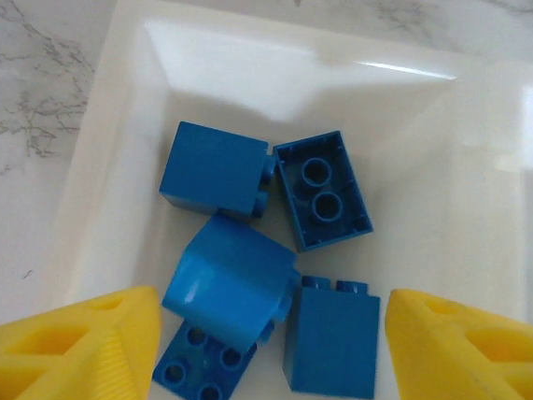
**Question:** If the blue lego located at column 321, row 192 tows the blue brick located at column 201, row 369 behind it, which way is the pair heading in the image, left or right?
1: left
2: right
**Answer:** 2: right

**Question:** In a mirrored copy of this image, which would be further right, the blue lego located at column 321, row 192 or the blue brick located at column 201, row 369?
1: the blue brick
2: the blue lego
**Answer:** 1: the blue brick

